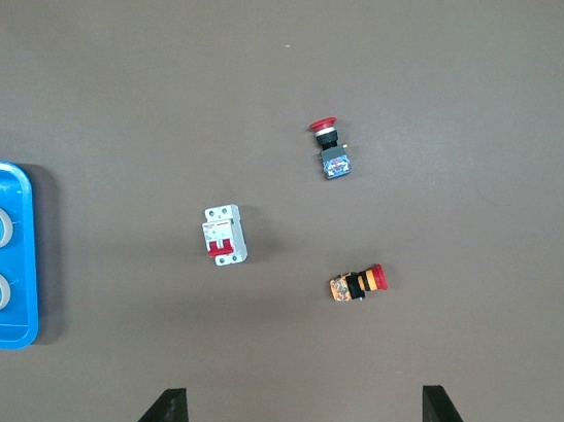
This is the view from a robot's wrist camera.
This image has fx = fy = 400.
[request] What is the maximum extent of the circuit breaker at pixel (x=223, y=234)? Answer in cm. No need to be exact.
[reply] About 8 cm
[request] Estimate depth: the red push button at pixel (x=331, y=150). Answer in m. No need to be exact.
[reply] About 0.53 m
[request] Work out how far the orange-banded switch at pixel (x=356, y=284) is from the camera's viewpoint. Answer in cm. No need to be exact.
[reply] About 56 cm
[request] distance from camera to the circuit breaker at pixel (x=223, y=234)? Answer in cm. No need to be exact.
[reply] About 51 cm
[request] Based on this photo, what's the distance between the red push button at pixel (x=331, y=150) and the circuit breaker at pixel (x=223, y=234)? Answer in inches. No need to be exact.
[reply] About 7 in
